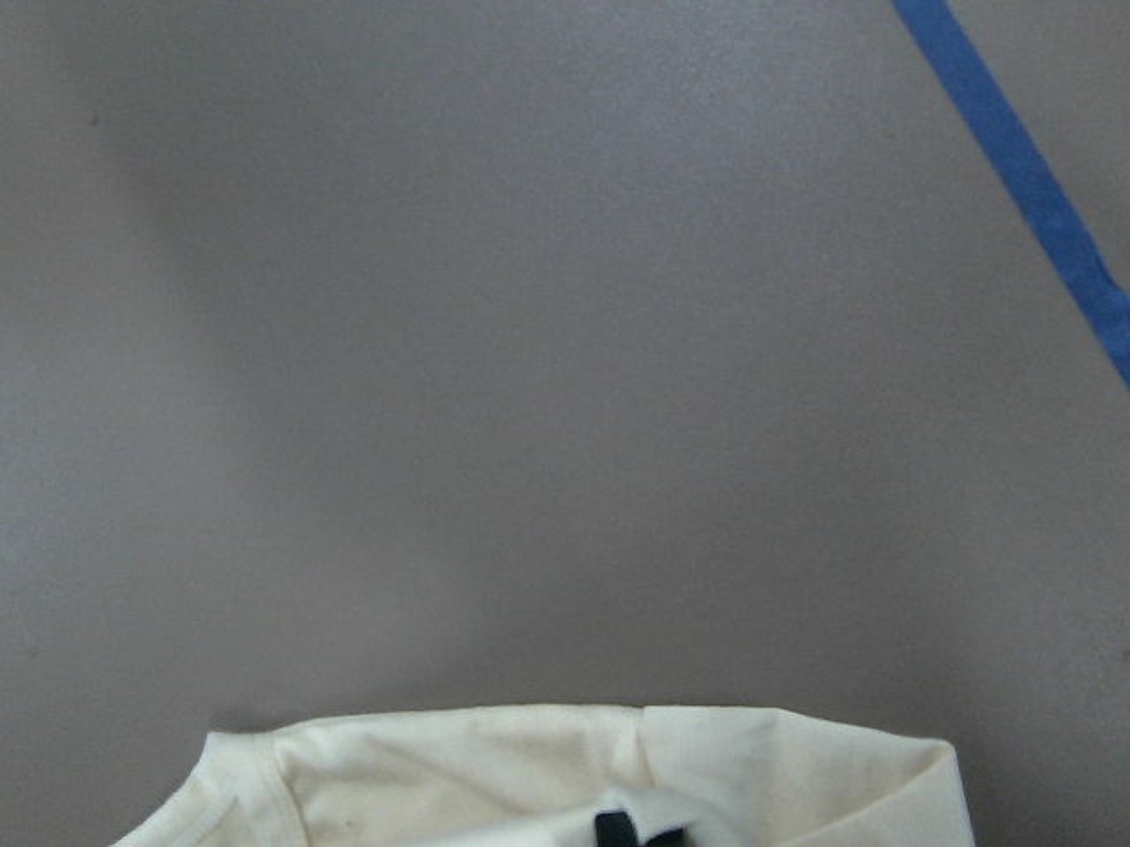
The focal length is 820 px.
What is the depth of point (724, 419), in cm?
21.1
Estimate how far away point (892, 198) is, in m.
0.20
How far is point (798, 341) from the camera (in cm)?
20.5
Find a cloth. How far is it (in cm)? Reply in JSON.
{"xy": [500, 775], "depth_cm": 22.3}
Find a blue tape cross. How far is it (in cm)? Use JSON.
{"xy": [998, 131], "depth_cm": 19.2}
